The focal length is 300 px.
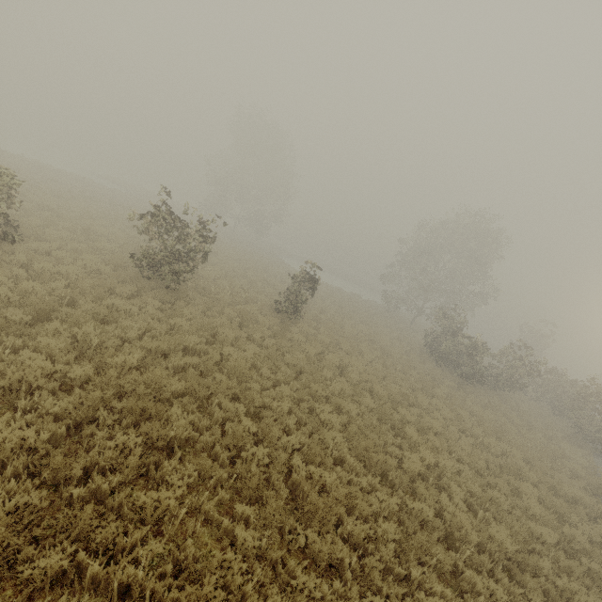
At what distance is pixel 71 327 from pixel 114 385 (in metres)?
2.86

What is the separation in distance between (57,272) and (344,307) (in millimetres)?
23367

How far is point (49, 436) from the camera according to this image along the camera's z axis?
457cm

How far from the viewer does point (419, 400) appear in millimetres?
13219

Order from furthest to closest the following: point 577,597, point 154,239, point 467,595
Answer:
point 154,239 → point 577,597 → point 467,595

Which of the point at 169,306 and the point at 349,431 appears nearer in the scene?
the point at 349,431

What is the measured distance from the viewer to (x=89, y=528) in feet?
12.6

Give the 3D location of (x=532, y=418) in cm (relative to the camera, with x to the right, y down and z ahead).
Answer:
(1508, 762, 1958)

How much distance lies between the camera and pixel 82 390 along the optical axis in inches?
234

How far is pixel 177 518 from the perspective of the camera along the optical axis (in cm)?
466

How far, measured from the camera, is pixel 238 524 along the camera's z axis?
16.4 feet

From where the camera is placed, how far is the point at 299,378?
10703 mm

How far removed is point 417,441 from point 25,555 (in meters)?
9.28

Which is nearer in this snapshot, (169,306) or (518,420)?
(169,306)

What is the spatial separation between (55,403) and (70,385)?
3.52 ft

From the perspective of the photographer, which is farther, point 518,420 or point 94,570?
point 518,420

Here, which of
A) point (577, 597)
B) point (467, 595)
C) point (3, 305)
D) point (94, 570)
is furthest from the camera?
point (3, 305)

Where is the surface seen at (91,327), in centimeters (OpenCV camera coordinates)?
(-511, 65, 735)

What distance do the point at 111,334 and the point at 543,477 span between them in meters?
15.0

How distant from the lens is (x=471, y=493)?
28.1 feet
